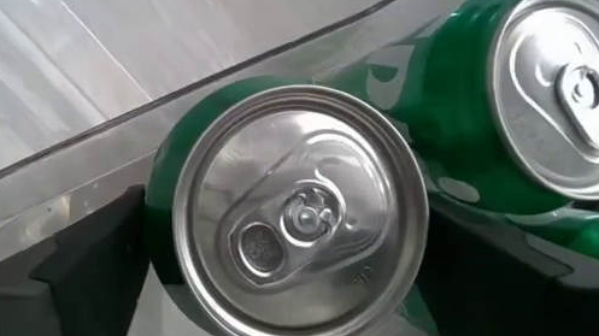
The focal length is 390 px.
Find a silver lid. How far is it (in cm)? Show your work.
Pixel: (300, 206)
Edges: (174, 216), (427, 216)
Span in pixels = 427 − 174 = 253 px
Real span ≈ 5.5 cm
Distance = focal length × real span / span in pixels = 390 × 5.5 / 253 = 8.5 cm
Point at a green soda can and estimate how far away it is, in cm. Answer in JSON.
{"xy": [495, 84], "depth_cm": 9.9}
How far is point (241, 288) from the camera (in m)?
0.08
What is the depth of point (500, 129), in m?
0.10
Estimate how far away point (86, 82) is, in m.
0.20
